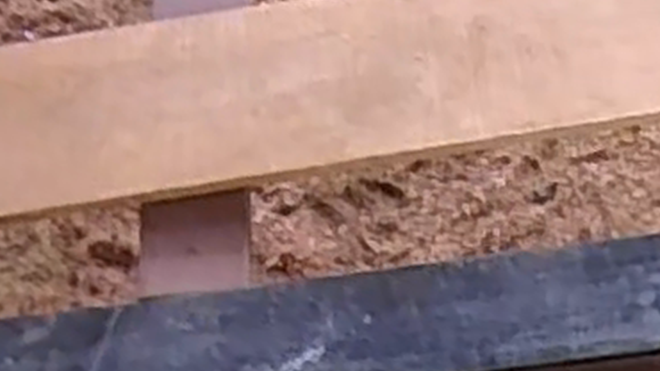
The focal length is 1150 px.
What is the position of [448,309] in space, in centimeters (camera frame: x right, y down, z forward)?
(9.1, 9.5, 87.7)

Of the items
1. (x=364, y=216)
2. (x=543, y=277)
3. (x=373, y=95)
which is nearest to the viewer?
(x=543, y=277)

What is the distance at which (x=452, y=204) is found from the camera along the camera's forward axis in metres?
2.04

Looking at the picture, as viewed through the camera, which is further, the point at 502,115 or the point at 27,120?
the point at 27,120

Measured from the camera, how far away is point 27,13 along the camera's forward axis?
2.46 meters

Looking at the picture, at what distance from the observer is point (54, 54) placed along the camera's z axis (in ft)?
3.52

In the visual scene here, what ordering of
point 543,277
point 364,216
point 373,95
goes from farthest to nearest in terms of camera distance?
point 364,216 → point 373,95 → point 543,277

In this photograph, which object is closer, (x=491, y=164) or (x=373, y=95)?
(x=373, y=95)

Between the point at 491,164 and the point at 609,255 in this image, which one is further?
the point at 491,164

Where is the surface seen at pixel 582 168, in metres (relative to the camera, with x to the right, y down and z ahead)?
(0.453, -0.031, 2.037)

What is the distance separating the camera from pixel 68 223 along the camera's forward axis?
210.6 cm

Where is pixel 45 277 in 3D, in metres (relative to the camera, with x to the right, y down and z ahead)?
(-0.492, 0.161, 2.080)

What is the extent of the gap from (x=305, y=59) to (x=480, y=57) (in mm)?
153

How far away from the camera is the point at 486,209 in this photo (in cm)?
201.0

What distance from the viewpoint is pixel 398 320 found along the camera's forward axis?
0.88 metres

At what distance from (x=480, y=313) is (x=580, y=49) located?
0.26 metres

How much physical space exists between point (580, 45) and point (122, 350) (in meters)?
0.45

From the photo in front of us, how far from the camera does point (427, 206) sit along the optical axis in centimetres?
204.6

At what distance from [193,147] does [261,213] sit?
112.8 centimetres

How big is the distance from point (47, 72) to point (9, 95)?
0.04 metres

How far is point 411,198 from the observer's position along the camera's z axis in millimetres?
2058

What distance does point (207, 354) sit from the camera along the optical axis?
890 millimetres

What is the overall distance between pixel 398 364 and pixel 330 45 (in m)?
0.31
